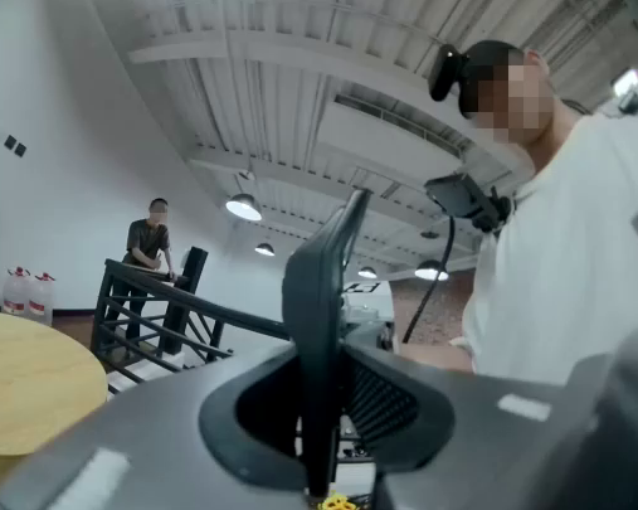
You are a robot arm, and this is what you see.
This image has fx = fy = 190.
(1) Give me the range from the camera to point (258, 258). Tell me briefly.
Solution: Estimated at 514 centimeters.
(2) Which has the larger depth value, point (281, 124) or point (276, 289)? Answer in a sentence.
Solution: Point (276, 289), it's more distant.
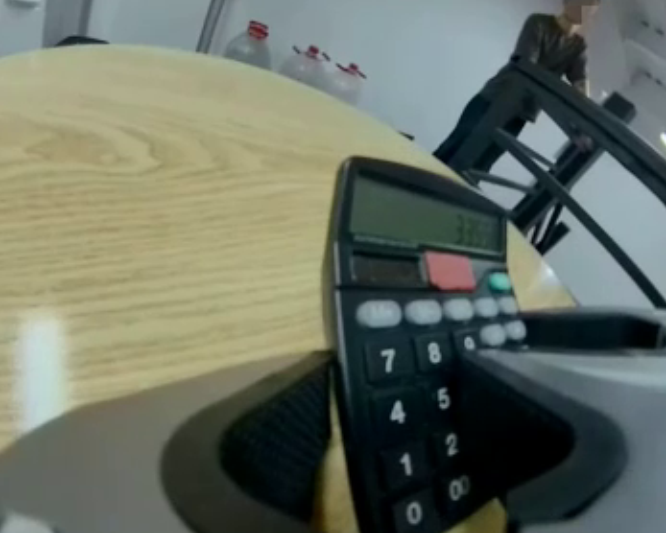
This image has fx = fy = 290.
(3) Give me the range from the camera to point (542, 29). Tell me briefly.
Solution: Estimated at 79 centimeters.
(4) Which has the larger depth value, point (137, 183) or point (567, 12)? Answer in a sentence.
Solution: Point (567, 12), it's more distant.
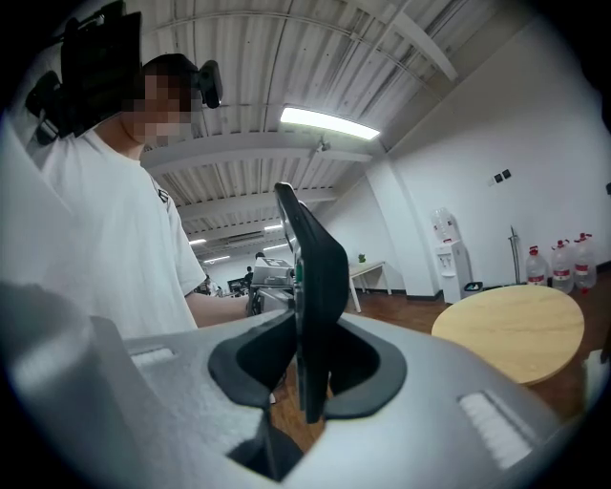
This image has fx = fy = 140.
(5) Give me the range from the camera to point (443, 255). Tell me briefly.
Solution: Estimated at 136 centimeters.
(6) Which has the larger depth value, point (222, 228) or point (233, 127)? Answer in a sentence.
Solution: Point (222, 228), it's more distant.
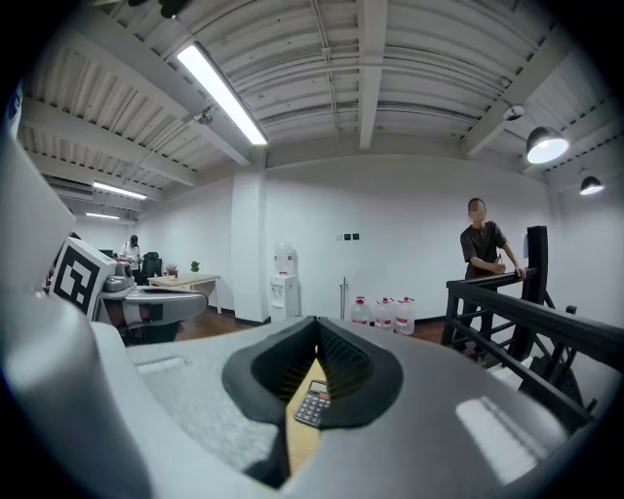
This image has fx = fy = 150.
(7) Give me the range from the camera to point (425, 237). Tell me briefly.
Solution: Estimated at 168 centimeters.
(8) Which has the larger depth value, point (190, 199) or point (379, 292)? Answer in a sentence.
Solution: Point (190, 199), it's more distant.
